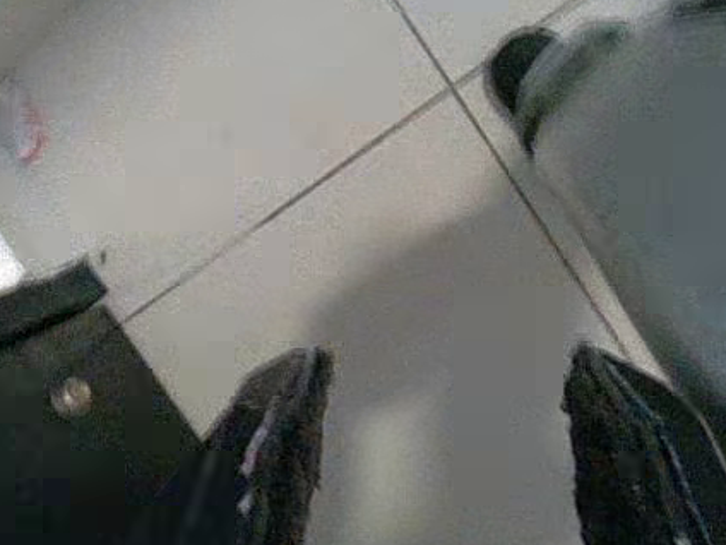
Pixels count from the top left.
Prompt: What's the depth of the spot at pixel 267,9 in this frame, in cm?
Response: about 60.9 cm

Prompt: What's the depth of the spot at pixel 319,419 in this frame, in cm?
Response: about 11.0 cm

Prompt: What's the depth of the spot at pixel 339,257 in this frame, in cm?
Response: about 63.9 cm

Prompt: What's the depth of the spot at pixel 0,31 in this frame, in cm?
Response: about 59.9 cm

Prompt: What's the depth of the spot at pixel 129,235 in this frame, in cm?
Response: about 67.1 cm

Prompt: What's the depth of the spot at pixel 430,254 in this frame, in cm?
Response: about 62.3 cm

